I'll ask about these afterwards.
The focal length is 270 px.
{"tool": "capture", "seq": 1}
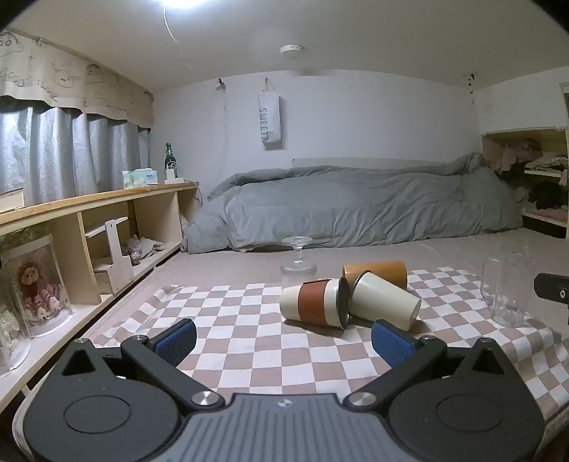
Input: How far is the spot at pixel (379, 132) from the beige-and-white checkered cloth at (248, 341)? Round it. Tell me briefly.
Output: About 148 centimetres.
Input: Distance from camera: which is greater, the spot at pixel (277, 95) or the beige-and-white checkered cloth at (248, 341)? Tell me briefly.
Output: The spot at pixel (277, 95).
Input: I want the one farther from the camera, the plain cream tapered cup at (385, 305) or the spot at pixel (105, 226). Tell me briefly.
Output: The spot at pixel (105, 226) lies farther out.
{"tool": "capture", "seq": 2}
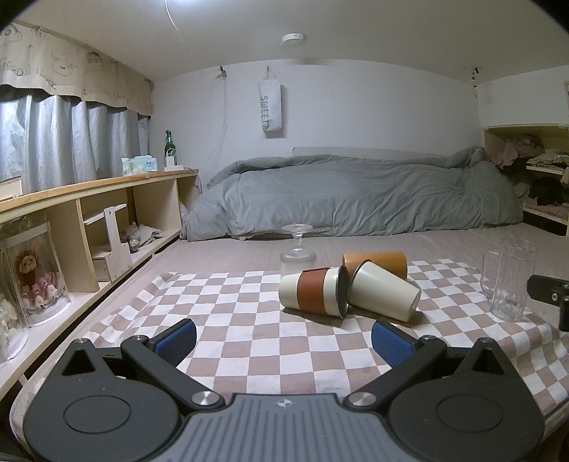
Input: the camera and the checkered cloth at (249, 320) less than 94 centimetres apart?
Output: Yes.
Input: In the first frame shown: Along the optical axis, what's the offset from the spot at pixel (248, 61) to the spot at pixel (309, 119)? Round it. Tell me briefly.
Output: About 26 centimetres.
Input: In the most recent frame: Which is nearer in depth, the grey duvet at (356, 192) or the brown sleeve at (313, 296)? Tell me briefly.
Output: The brown sleeve, I think.
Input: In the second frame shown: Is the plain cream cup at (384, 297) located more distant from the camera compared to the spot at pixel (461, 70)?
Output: No.
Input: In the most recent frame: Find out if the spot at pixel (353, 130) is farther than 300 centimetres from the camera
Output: No.
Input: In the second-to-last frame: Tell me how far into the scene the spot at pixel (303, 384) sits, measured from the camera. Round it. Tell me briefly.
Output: Close to 30 centimetres.
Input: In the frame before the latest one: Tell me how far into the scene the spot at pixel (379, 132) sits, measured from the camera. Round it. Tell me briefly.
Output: 140 centimetres.
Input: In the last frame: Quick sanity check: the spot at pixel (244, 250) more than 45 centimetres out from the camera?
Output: Yes.
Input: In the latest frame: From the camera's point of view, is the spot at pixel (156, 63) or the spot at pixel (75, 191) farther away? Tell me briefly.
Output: The spot at pixel (156, 63) is the farther one.
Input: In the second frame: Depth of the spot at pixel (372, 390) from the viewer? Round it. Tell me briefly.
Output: I'd say 6 centimetres.
